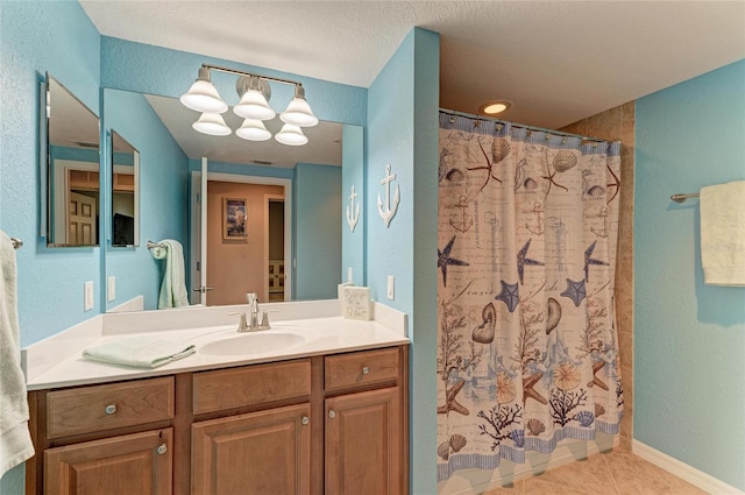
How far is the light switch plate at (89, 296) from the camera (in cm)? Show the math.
Edges: (89, 281), (88, 310)
Real size: about 12.7 cm
Size in the image = sqrt((89 - 88)^2 + (310 - 281)^2) = 29 px
Focal length: about 320 px
Distance = focal length * real size / size in the image = 320 * 12.7 / 29 = 140.1 cm
